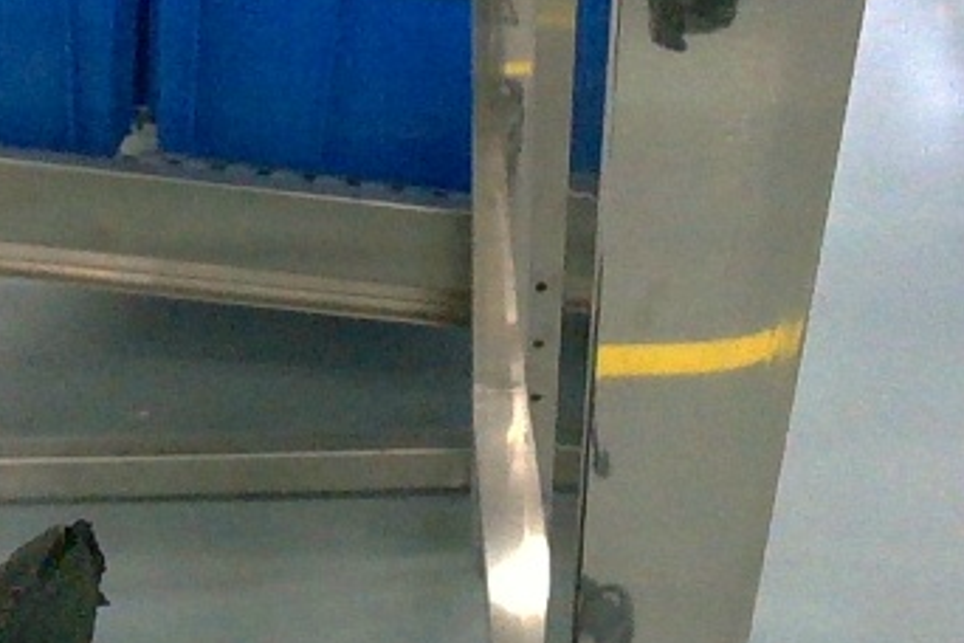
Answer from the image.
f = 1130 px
| gripper lateral delta to the polished steel post near column 652, row 252 | 0.024m right |
| gripper approach distance the polished steel post near column 652, row 252 | 0.090m |
